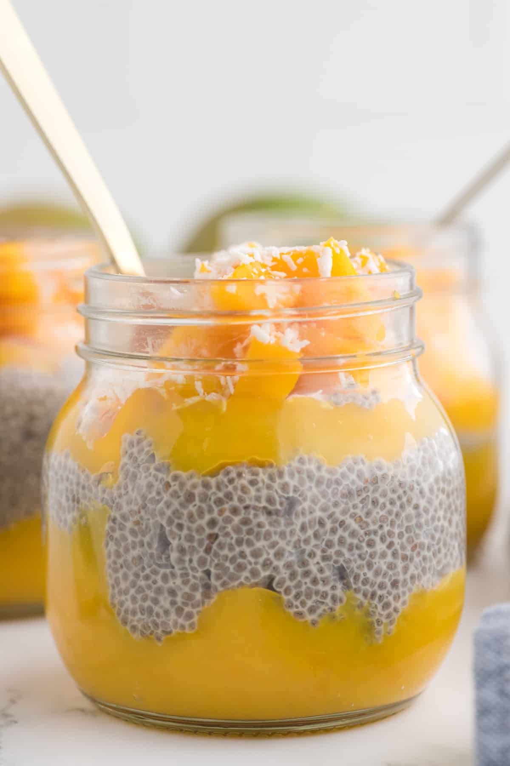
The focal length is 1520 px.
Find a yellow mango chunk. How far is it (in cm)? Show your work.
Position in the image: (268, 371)
Edge pixels: (236, 398), (291, 350)
Span in the image = sqrt((291 - 236)^2 + (398 - 350)^2) = 73 px
Real span: about 1.4 cm
Distance = focal length * real span / span in the image = 1520 * 1.4 / 73 = 29.2 cm
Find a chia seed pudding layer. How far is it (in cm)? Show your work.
Position in the image: (269, 530)
Edge pixels: (61, 527), (462, 530)
Span in the image = sqrt((462 - 61)^2 + (530 - 527)^2) = 401 px
Real span: about 7.8 cm
Distance = focal length * real span / span in the image = 1520 * 7.8 / 401 = 29.6 cm
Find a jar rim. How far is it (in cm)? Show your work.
Position in the image: (197, 310)
Edge pixels: (87, 297), (420, 291)
Span in the image = sqrt((420 - 87)^2 + (297 - 291)^2) = 333 px
Real span: about 6.8 cm
Distance = focal length * real span / span in the image = 1520 * 6.8 / 333 = 31.0 cm
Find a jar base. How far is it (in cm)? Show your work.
Position in the image: (252, 724)
Edge pixels: (92, 701), (415, 697)
Span in the image = sqrt((415 - 92)^2 + (701 - 697)^2) = 323 px
Real span: about 6.5 cm
Distance = focal length * real span / span in the image = 1520 * 6.5 / 323 = 30.6 cm
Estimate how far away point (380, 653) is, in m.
0.301
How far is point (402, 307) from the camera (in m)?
0.318
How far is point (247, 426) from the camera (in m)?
0.296
